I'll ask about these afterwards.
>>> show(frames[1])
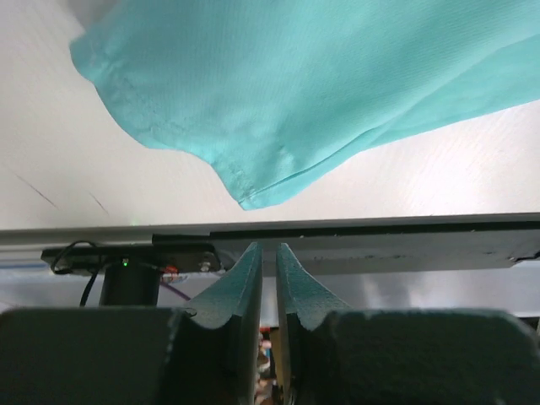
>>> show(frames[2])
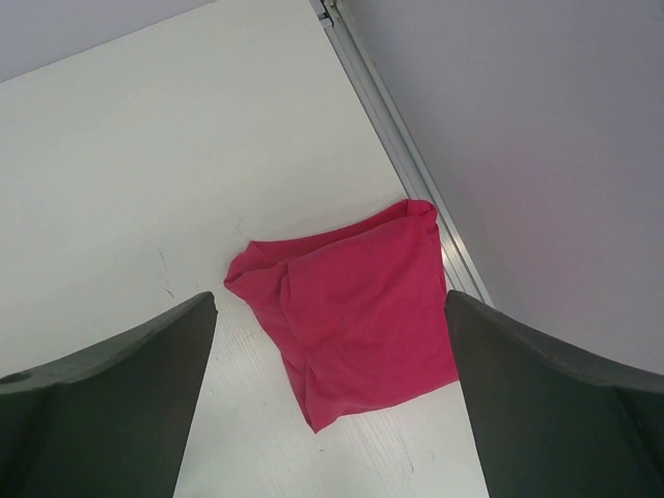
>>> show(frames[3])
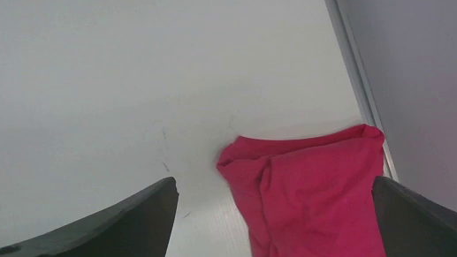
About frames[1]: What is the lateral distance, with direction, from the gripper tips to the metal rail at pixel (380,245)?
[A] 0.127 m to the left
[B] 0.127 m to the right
[B] 0.127 m to the right

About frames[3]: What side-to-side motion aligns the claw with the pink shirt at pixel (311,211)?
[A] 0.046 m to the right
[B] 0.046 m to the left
[A] 0.046 m to the right

